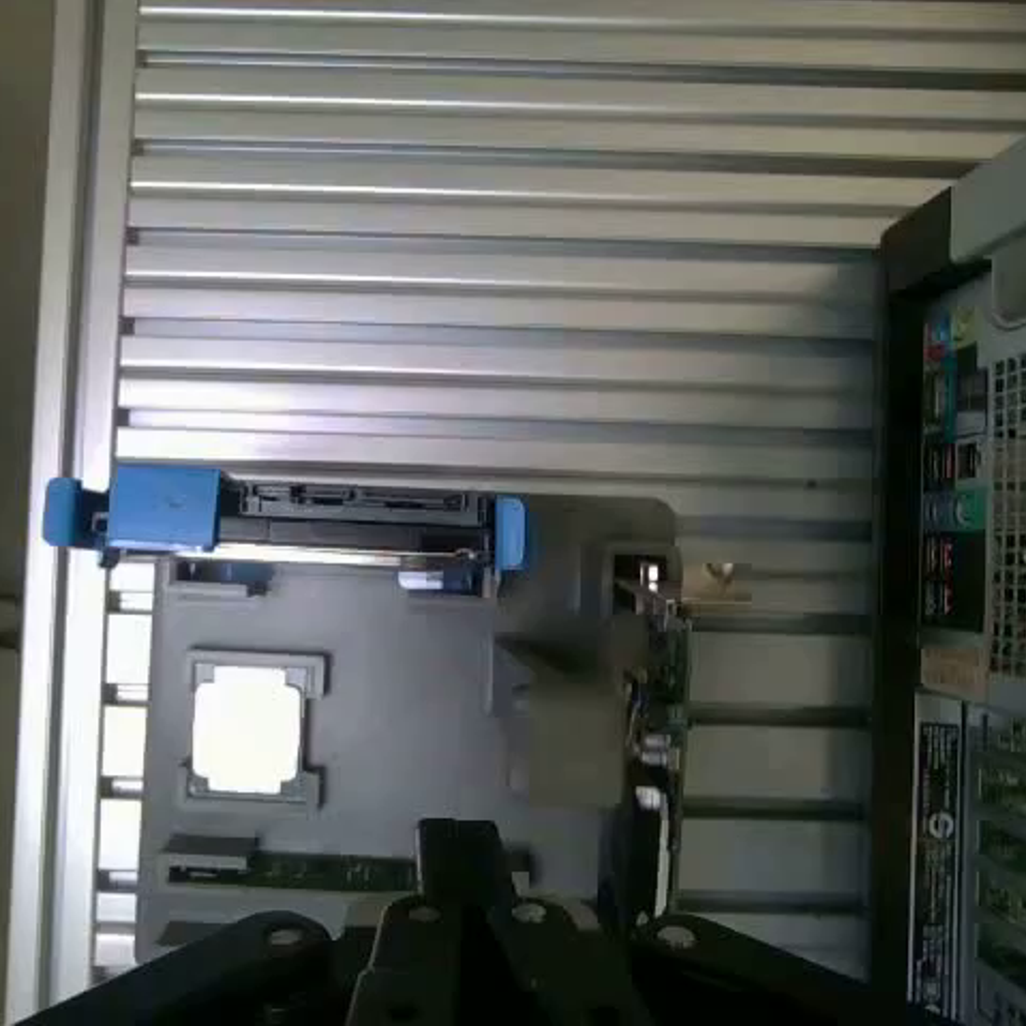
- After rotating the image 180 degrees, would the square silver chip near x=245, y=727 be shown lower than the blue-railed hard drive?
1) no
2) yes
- 1
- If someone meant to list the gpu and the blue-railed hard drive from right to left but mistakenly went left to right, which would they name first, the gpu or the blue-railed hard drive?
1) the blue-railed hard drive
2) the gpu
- 1
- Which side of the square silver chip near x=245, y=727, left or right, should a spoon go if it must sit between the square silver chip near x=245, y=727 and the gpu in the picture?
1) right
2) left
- 1
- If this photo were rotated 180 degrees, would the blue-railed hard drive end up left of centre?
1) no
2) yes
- 1
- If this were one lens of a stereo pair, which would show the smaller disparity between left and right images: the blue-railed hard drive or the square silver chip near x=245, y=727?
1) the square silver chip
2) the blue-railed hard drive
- 1
